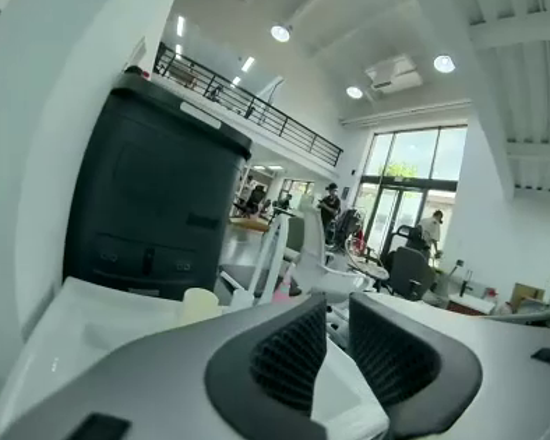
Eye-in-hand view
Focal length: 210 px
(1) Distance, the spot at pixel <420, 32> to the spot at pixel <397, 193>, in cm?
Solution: About 430 cm
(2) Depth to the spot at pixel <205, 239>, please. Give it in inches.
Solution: About 31 in
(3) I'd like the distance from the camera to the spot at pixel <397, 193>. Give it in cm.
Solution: About 531 cm
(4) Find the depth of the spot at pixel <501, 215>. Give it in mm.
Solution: About 2748 mm
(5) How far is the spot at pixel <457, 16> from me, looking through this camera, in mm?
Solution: About 682 mm
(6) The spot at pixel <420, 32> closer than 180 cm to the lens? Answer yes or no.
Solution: No
